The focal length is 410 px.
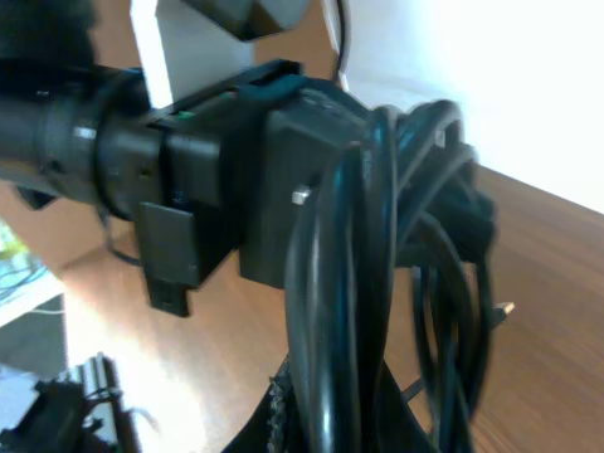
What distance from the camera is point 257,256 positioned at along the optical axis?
5.68 inches

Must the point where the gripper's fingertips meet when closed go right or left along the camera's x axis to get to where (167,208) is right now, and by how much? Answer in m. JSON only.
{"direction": "left", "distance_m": 0.043}

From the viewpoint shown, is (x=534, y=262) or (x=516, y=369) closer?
(x=516, y=369)

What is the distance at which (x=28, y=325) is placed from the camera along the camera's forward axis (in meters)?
2.223

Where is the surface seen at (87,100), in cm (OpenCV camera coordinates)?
(-7.3, -4.4, 14.6)

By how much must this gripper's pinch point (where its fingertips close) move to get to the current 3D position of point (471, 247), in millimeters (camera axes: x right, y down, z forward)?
(49, -27, 38)

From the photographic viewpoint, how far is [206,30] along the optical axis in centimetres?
13.4

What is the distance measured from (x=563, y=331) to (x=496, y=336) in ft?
0.259

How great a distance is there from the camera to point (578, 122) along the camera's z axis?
562 millimetres

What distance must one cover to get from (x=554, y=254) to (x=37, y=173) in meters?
0.626

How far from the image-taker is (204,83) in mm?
141

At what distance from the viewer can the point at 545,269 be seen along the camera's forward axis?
552mm

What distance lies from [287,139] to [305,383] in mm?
75

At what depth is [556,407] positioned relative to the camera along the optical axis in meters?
0.415

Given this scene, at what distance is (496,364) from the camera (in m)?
0.472

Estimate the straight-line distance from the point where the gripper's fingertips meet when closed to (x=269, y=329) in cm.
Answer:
54.5

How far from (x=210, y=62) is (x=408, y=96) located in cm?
81.9

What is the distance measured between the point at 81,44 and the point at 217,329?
556mm

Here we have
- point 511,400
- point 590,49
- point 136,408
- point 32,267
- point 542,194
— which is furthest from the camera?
point 32,267

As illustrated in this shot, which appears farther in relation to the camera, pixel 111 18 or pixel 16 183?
pixel 111 18

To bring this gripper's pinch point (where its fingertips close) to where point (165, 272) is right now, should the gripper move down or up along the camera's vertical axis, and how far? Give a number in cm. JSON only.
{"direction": "up", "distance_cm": 2.1}

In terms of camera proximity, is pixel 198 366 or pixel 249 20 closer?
pixel 249 20

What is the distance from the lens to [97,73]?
0.159 m

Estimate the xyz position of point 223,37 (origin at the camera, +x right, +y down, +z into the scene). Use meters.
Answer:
(-0.027, -0.065, 0.142)

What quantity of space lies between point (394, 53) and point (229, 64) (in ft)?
2.617

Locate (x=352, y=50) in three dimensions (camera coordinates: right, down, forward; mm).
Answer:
(125, -425, 978)

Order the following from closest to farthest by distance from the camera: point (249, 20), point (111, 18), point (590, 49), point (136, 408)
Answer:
point (249, 20), point (590, 49), point (136, 408), point (111, 18)
